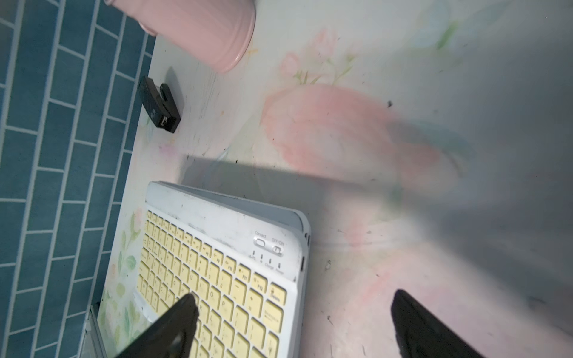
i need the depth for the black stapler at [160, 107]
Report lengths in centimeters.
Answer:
30.7 cm
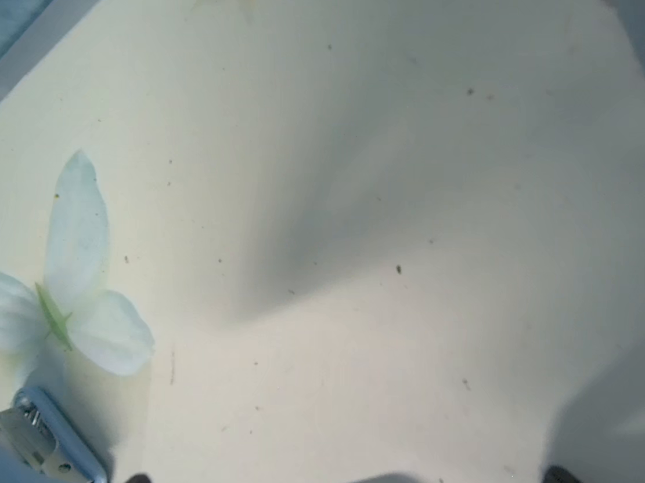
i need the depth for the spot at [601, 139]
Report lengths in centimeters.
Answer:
9.1 cm
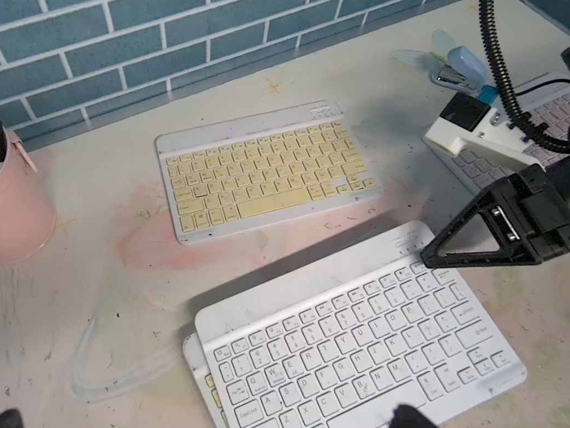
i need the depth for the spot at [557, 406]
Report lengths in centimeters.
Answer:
38.6 cm
